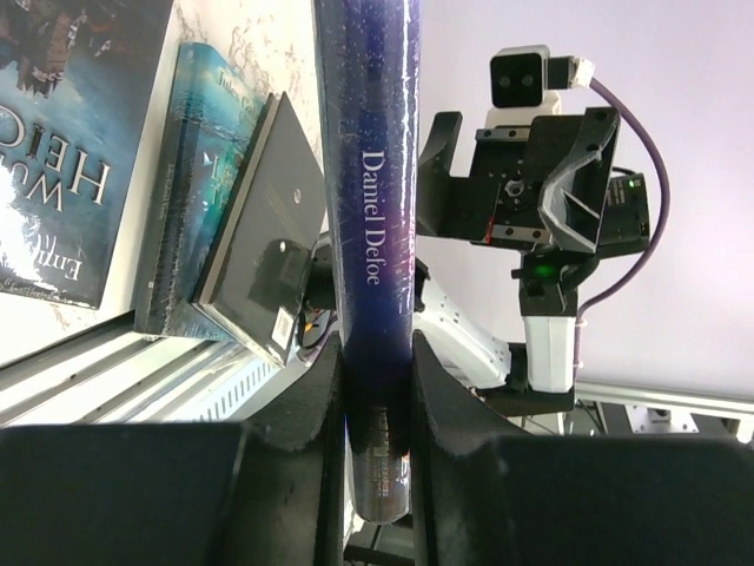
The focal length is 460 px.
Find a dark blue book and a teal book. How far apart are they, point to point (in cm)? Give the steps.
Dark blue book: pixel (79, 59), depth ≈ 24.2 cm
Teal book: pixel (213, 109), depth ≈ 34.8 cm
Offset in the image plane ≈ 3.5 cm
Depth offset = 34.8 − 24.2 = 10.6 cm
Distance = √(offset in the image plane² + depth offset²) = √(3.5² + 10.6²) = 11.2 cm
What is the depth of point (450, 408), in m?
0.087
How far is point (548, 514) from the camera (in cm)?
3.6
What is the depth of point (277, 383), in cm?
54.2
